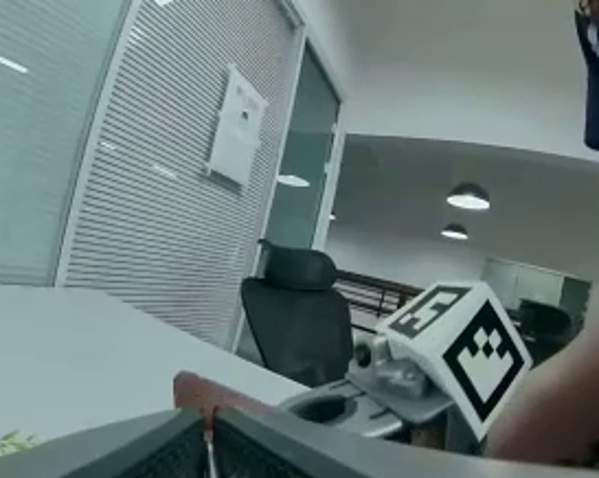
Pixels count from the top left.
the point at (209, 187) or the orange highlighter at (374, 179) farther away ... Not in frame.
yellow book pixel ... Yellow book not found.
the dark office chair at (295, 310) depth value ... 1020 mm.
